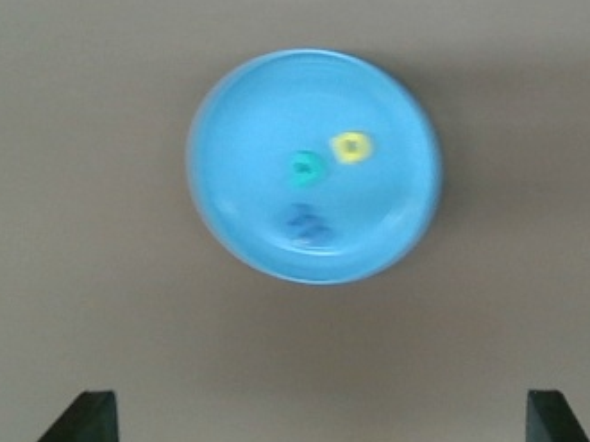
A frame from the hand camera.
* **claw alignment to the blue plate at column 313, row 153:** 3.5cm to the left / 1.9cm up
* **fingertip approach offset of the blue plate:** 40.7cm
